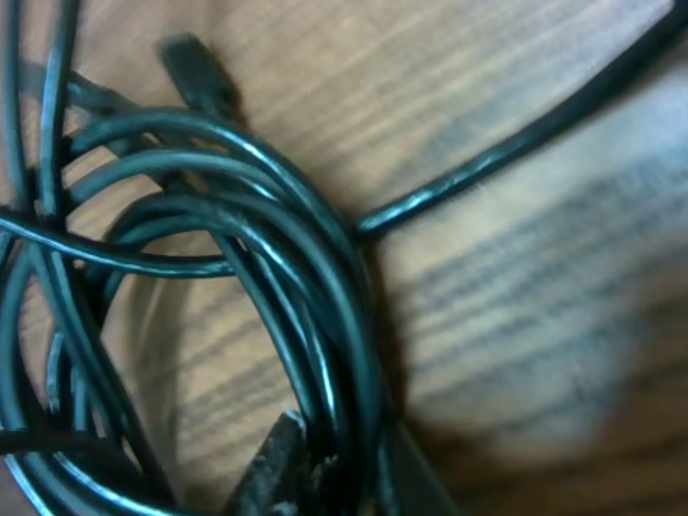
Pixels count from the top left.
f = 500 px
1. What's the distance from my viewpoint to the point at (337,433) (m)?
0.091 m.
2. Find a small plug. Give the pixel, then the depth in m. Write "unknown" for anything that's not in the picture.
(194,71), 0.130 m
3. Find the coil and give the pixel. Write "unknown" for anything that's not in the picture.
(254,213)
